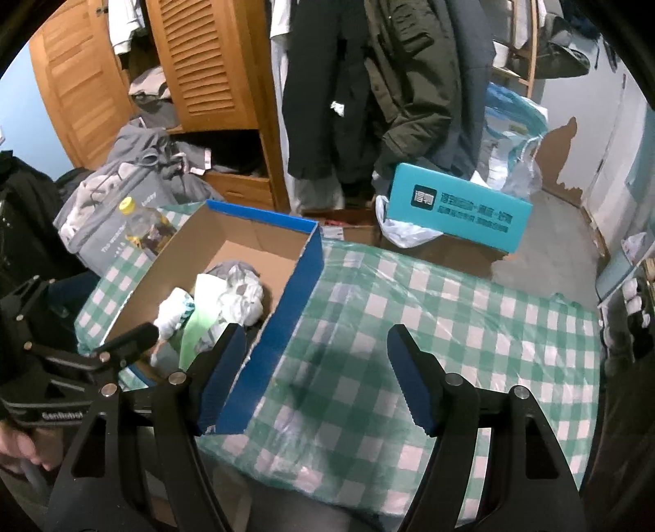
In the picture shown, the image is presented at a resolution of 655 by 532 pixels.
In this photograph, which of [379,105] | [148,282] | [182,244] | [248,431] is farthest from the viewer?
[379,105]

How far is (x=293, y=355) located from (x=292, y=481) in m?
0.182

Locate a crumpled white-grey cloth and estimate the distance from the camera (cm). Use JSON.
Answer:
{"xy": [242, 295], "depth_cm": 33.2}

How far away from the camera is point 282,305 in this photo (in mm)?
292

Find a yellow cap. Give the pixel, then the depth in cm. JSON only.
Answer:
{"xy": [127, 205], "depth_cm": 32.6}

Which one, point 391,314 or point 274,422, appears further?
point 391,314

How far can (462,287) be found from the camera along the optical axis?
38.0cm

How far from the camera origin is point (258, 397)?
30.0 cm

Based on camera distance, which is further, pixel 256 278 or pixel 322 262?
pixel 322 262

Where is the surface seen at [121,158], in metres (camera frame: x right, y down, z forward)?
(-0.710, -0.383, 0.650)

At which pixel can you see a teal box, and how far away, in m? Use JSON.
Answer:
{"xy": [455, 209], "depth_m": 0.488}

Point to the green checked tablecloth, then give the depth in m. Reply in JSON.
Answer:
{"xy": [430, 327], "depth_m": 0.358}

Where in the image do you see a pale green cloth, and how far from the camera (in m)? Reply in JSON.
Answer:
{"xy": [201, 323], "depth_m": 0.346}

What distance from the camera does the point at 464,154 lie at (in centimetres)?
44.7

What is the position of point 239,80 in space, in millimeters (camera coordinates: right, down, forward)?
(-225, -532, 564)

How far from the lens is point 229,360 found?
0.316 feet

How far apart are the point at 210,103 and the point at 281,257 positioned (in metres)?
0.634

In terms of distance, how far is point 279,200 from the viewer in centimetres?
95.0

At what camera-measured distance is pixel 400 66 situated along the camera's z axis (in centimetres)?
42.3

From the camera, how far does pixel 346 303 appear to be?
1.243 feet

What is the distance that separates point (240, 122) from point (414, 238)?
2.061ft

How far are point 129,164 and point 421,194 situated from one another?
811 millimetres
